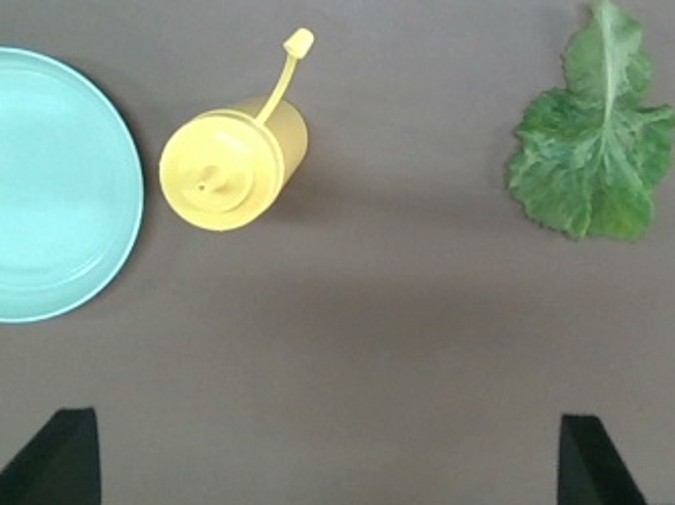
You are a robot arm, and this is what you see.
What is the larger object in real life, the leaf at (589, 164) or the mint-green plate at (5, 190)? mint-green plate
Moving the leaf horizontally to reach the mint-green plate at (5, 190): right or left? left
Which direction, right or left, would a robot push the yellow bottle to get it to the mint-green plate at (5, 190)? left
